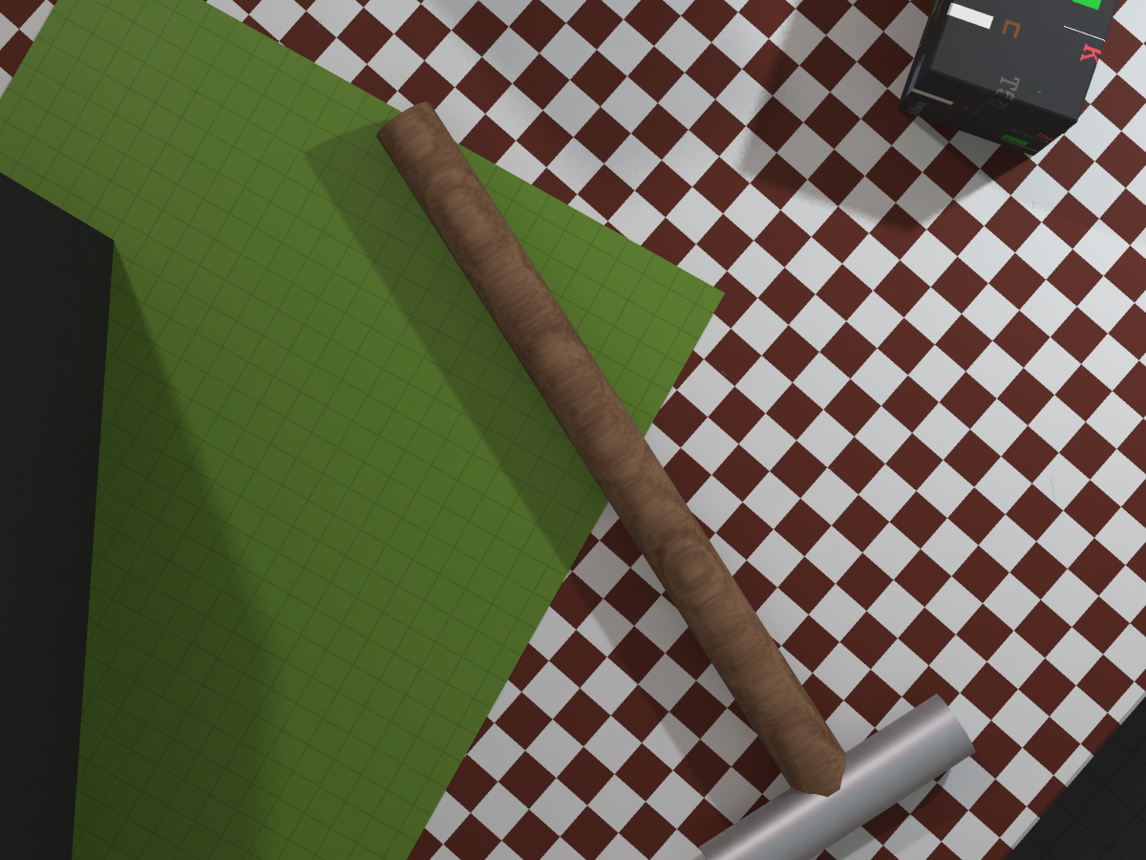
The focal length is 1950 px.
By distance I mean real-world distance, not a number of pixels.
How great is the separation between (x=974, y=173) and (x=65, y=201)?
14.36 inches

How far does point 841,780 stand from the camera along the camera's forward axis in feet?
2.453

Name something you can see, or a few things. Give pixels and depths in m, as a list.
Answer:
- hammer [672,534]: 0.751 m

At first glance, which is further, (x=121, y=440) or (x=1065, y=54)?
(x=121, y=440)

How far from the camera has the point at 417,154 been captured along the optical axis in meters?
0.757

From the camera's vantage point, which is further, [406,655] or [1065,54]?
[406,655]

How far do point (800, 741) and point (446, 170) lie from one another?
0.259 m

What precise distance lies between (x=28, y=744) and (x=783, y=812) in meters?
0.282

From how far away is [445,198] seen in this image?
2.481ft

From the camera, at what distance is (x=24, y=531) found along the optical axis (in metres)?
0.677

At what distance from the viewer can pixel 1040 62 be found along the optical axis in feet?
2.347

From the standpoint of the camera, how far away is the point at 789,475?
778 millimetres

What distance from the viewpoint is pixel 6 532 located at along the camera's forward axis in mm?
655

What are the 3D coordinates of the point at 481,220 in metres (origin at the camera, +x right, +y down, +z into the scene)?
(-0.035, -0.081, 0.756)

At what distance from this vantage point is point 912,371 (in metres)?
0.779

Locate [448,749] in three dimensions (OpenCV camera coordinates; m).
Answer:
(-0.049, 0.126, 0.772)

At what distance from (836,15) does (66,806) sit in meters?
0.436
